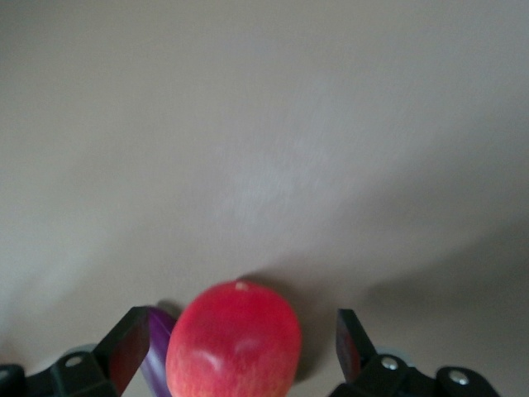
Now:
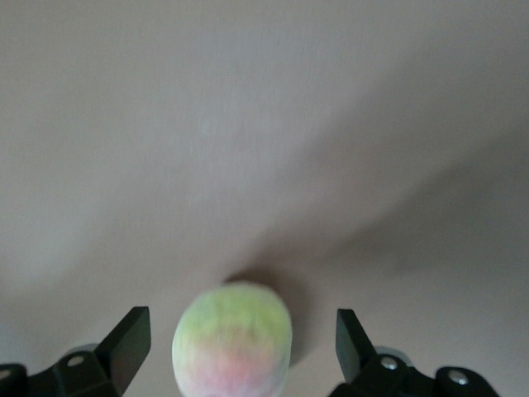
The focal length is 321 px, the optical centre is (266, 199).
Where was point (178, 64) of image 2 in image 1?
[297, 208]
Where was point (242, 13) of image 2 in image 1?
[373, 176]
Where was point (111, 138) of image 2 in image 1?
[216, 261]
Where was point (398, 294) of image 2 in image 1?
out of view
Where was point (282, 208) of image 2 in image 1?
hidden
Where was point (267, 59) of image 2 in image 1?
[392, 224]
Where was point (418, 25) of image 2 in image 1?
out of view
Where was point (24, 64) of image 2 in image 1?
[150, 176]
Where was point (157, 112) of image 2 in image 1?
[267, 248]
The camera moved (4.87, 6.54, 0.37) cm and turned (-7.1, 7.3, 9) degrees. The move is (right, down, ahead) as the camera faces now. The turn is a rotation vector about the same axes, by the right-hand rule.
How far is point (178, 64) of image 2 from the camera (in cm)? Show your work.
Match in image 1: (297, 208)
Lens distortion: small
Without the rotation = (297, 208) rotated by (7.1, -7.3, -9) degrees = (254, 167)
Parallax in y = 167 - 64 = 103 px
Pixels from centre = 167 - 199 = -32 px
Depth = (focal length · move down - pixels from centre · move ahead) / parallax = (321 · 6.54 - (-32) · 0.37) / 103 = (2099.34 - (-11.84)) / 103 = 2111.18 / 103 = 20.5 cm
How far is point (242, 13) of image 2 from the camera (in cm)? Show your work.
Match in image 1: (373, 176)
Lens distortion: small
Without the rotation = (373, 176) rotated by (7.1, -7.3, -9) degrees = (323, 124)
Parallax in y = 124 - 13 = 111 px
Pixels from centre = 124 - 199 = -75 px
Depth = (focal length · move down - pixels from centre · move ahead) / parallax = (321 · 6.54 - (-75) · 0.37) / 111 = (2099.34 - (-27.75)) / 111 = 2127.09 / 111 = 19.2 cm
